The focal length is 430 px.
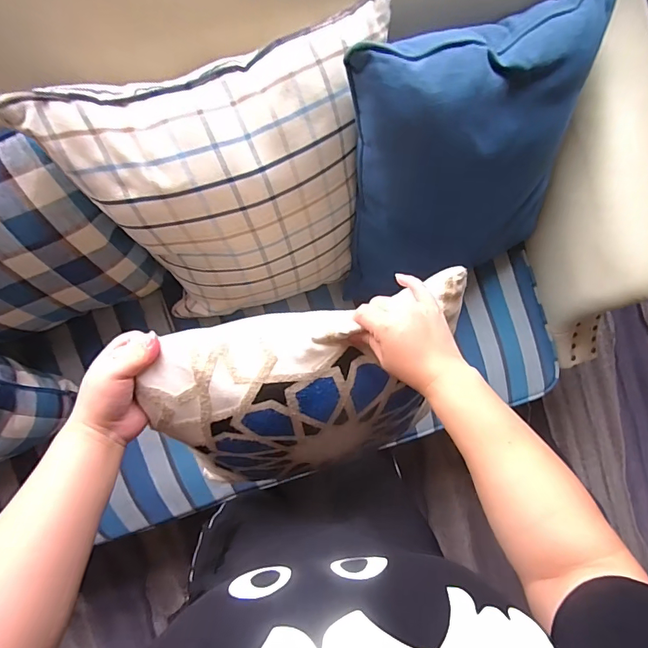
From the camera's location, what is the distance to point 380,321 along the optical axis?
43.0 centimetres

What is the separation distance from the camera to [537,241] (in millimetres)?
909

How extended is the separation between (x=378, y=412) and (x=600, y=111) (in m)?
0.675

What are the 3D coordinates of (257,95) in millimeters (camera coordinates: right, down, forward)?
(-76, -281, 575)

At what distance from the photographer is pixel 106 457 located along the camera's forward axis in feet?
1.482

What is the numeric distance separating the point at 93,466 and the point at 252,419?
0.155 meters

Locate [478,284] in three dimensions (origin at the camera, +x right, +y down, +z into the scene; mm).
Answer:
(360, -86, 940)

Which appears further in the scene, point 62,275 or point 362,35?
point 62,275

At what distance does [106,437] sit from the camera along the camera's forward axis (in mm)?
452

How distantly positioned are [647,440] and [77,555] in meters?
1.766

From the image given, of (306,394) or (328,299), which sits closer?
(306,394)

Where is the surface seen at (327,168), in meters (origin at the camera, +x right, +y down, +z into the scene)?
(0.012, -0.219, 0.637)

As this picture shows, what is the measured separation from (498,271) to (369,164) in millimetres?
471

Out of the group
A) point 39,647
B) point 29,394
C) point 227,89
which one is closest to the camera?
point 39,647

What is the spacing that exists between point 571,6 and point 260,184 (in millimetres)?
510

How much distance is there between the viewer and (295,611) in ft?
0.783

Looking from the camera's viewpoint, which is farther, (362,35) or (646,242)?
(646,242)

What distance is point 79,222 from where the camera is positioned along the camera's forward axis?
2.258 feet

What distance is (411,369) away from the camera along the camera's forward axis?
16.67 inches

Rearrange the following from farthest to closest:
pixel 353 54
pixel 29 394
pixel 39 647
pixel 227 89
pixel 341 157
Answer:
pixel 29 394 > pixel 341 157 > pixel 227 89 > pixel 353 54 > pixel 39 647

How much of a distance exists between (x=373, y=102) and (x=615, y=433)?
148.0cm

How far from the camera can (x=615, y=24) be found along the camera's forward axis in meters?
0.705

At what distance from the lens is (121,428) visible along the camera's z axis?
0.470 m
